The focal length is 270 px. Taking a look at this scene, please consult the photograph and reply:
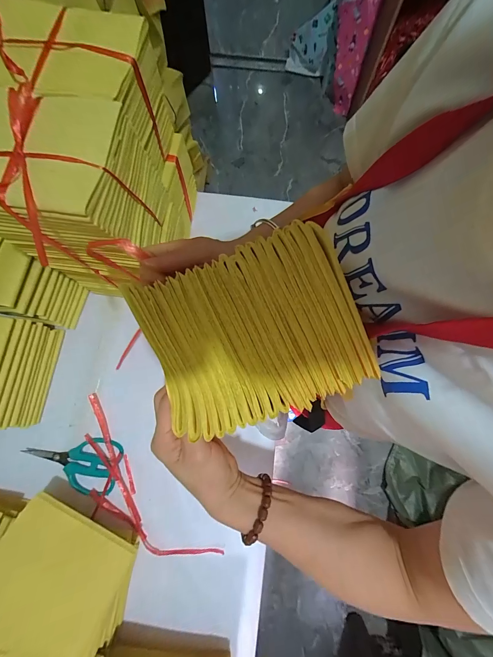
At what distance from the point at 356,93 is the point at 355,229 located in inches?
78.76

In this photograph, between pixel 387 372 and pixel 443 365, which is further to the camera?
pixel 387 372

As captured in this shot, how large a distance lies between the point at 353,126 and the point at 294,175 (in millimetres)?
1519

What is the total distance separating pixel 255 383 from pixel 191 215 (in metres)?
0.425

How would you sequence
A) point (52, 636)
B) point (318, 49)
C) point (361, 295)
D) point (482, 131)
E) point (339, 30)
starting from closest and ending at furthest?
point (482, 131) → point (361, 295) → point (52, 636) → point (339, 30) → point (318, 49)

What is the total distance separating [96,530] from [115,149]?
0.456m

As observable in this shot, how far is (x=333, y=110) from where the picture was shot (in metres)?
1.761

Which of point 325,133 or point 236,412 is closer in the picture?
point 236,412

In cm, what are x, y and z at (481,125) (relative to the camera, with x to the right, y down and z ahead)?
(12.6, -10.9, 14.3)

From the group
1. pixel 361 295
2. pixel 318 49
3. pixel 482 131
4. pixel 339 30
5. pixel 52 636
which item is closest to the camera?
pixel 482 131

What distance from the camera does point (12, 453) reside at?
0.430m

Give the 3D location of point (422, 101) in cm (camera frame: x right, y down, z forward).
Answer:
(11.1, -14.3, 16.8)

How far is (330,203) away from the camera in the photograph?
0.247 m

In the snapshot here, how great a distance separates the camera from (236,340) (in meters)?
0.182

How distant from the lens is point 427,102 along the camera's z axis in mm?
164

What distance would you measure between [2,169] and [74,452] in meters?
0.402

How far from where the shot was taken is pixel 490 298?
13.5cm

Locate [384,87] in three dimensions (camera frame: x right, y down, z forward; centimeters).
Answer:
(11.9, -20.7, 22.9)

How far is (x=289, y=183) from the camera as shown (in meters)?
1.565

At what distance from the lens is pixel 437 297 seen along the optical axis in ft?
0.504

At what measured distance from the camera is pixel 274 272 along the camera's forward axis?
18.1cm

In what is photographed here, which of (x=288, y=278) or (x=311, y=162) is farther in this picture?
(x=311, y=162)

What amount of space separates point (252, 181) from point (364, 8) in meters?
0.933
